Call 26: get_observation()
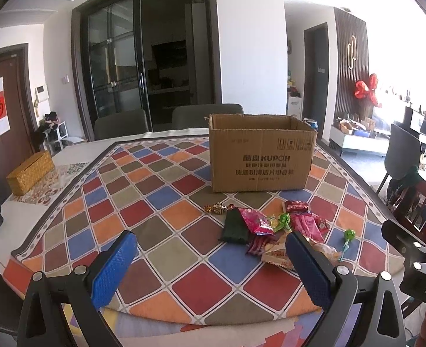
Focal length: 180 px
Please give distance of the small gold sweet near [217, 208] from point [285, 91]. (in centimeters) 149.1
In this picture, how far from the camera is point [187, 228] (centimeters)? 32.8
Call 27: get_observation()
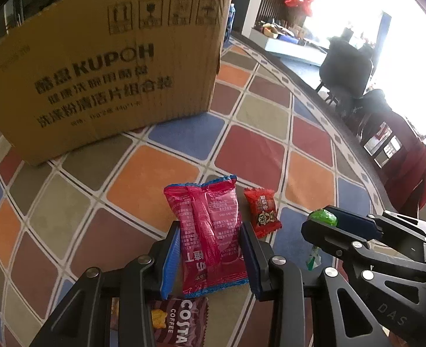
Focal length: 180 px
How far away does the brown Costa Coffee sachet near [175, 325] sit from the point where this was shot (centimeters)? 9.1
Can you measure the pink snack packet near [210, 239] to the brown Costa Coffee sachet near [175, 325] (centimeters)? 7.0
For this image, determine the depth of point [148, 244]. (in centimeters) 12.6
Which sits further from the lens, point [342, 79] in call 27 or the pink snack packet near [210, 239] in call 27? point [342, 79] in call 27
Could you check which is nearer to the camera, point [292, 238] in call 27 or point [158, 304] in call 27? point [158, 304] in call 27
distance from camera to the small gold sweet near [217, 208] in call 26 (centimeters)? 34.9
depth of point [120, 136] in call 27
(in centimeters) 17.3
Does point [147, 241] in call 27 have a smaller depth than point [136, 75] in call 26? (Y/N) Y
